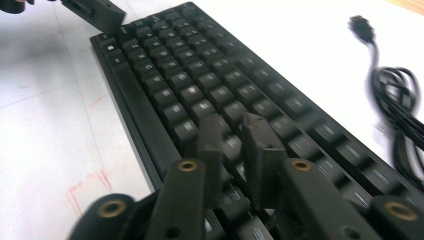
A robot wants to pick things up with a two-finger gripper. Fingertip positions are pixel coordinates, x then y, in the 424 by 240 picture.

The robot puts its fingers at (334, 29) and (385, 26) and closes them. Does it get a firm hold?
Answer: Yes

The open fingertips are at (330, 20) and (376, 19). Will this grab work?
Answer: Yes

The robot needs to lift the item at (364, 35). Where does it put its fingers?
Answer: [[340, 32], [385, 31]]

